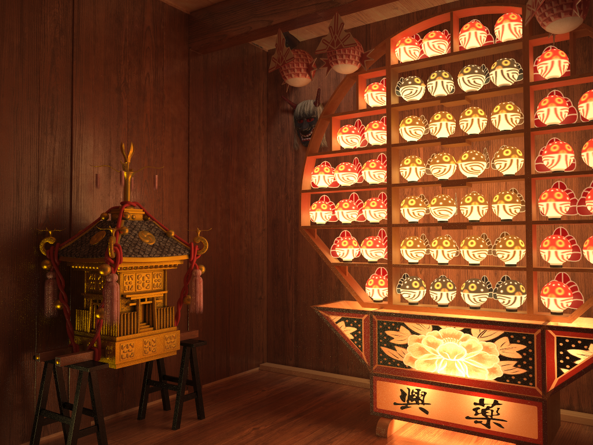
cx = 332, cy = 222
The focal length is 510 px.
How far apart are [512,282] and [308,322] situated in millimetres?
1788

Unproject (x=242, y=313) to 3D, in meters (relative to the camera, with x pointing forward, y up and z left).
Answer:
(3.83, -0.68, 0.67)

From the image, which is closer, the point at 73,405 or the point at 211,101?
the point at 73,405

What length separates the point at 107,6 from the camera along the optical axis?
293cm

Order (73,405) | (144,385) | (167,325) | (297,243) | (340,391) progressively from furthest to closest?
1. (297,243)
2. (340,391)
3. (144,385)
4. (167,325)
5. (73,405)

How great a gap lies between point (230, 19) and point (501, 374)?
260 cm

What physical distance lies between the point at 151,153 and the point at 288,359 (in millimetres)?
1844

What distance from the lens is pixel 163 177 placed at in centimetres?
324

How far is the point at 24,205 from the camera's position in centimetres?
252

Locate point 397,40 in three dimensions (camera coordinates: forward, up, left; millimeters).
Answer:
(2881, 1025, -367)

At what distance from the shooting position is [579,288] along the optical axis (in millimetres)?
2868

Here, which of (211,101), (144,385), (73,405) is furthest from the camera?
(211,101)

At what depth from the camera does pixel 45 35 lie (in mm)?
2631

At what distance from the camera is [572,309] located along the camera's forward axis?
289 centimetres

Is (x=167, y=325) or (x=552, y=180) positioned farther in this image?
(x=552, y=180)

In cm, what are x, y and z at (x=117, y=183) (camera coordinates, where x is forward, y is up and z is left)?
(297, 22, 124)

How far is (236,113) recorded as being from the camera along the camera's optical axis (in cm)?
382

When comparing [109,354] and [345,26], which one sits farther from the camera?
[345,26]

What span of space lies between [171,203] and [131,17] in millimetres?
1141

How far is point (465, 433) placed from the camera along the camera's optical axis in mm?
2434

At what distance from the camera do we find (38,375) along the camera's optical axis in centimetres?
257

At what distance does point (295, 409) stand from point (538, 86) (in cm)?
220

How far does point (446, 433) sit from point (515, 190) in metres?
1.29
